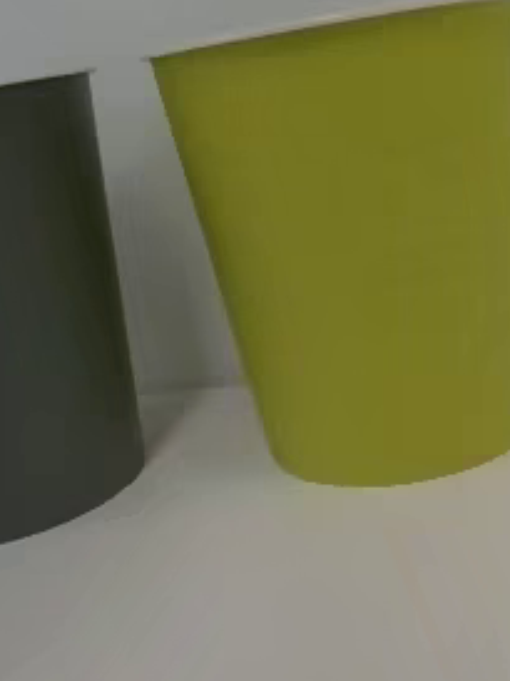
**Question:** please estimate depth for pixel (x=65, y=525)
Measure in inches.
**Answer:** 21.1 inches from the camera.

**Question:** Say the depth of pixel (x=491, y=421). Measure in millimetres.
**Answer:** Around 503 millimetres.

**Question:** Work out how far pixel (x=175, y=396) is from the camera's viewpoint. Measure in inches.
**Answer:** That's 28.2 inches.

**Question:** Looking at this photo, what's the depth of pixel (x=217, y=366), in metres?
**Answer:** Looks like 0.721 metres.

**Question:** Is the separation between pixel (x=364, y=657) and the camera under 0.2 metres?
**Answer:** no

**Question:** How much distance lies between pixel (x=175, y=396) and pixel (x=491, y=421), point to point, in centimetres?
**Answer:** That's roughly 27.9 centimetres.

